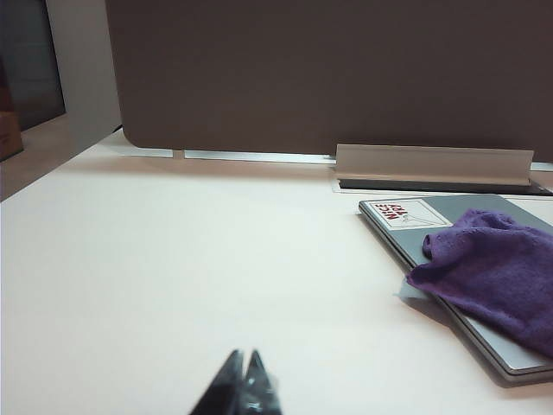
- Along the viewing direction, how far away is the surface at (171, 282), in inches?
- around 16.5 in
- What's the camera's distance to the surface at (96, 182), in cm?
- around 67.4 cm
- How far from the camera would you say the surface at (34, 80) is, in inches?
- around 138.3 in
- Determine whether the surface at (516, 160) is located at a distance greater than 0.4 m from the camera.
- yep
